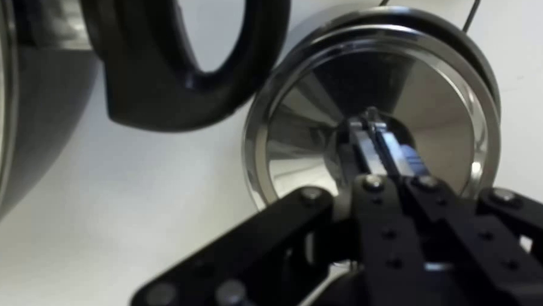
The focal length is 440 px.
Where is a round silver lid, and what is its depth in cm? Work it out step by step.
Position in the image: (385, 68)
Edge pixels: (247, 120), (494, 105)
Size in the image = sqrt((494 - 247)^2 + (120 - 105)^2) = 247 px
True size ≈ 10.5 cm
Depth = focal length * true size / size in the image = 440 * 10.5 / 247 = 18.7 cm
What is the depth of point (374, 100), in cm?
18.6
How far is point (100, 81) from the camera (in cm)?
23.6
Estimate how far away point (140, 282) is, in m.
0.28
